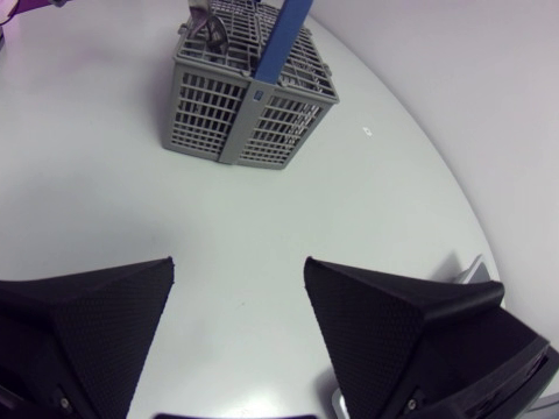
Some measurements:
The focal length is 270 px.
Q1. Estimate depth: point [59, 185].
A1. 19.1 centimetres

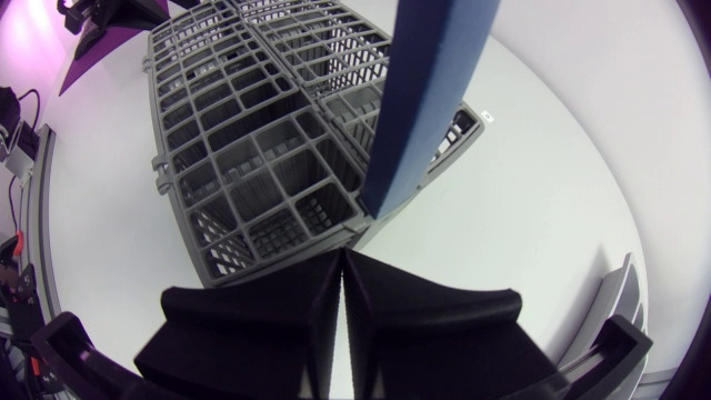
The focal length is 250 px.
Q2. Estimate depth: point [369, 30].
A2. 14.1 centimetres

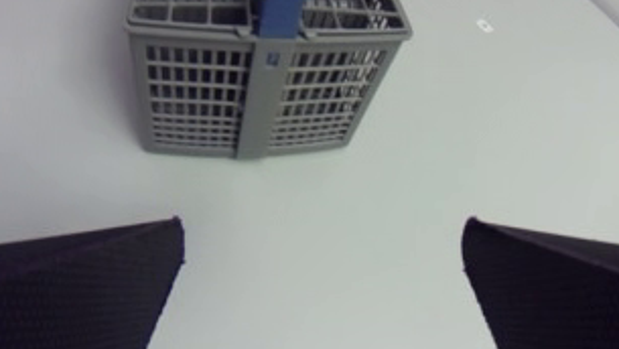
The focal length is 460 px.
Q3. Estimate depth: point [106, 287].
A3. 7.7 centimetres

